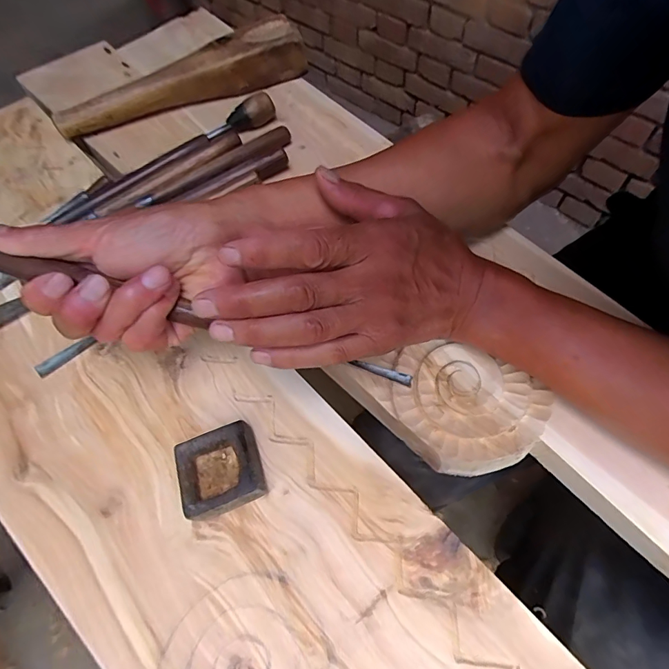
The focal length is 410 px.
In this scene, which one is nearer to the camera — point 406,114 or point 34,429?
point 34,429

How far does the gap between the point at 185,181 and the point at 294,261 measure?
24.1cm

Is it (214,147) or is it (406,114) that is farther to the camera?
(406,114)

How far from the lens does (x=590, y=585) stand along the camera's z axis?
36.2cm

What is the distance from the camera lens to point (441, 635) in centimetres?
23.3

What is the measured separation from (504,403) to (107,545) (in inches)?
11.00

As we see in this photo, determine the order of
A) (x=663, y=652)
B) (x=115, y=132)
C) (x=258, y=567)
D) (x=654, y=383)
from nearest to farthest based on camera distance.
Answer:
(x=654, y=383), (x=258, y=567), (x=663, y=652), (x=115, y=132)

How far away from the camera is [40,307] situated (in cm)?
25.3

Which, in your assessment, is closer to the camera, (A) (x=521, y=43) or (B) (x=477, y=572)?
(B) (x=477, y=572)

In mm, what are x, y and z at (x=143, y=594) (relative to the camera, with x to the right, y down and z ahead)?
(-114, 157, 266)

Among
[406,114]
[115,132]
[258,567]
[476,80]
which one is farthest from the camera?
[406,114]

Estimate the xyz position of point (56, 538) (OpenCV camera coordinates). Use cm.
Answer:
(-18.1, 13.4, 29.4)

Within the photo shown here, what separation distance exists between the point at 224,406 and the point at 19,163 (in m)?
0.381

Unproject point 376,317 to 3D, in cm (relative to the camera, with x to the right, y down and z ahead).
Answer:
(2.6, -1.0, 24.6)

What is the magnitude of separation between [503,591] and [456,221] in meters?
0.250

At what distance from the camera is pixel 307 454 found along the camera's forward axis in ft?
0.947

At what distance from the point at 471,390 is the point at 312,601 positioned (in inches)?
6.63

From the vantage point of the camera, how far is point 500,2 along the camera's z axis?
95.1cm

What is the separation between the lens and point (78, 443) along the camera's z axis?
1.037ft

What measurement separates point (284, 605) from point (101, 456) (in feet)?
0.540

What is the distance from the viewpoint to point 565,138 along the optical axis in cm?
28.9

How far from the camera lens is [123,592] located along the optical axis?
26.8cm

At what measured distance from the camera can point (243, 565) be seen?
266 mm
